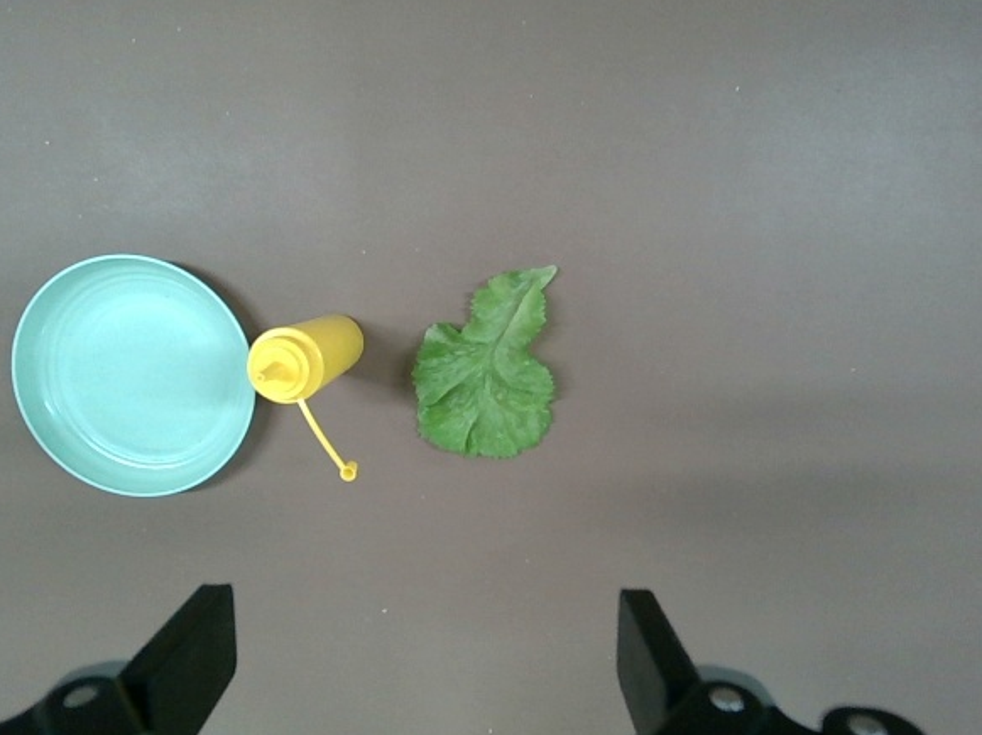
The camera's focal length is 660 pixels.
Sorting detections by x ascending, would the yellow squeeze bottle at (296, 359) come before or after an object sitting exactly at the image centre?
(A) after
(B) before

B

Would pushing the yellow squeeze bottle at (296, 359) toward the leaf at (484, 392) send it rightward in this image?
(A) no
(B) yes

B

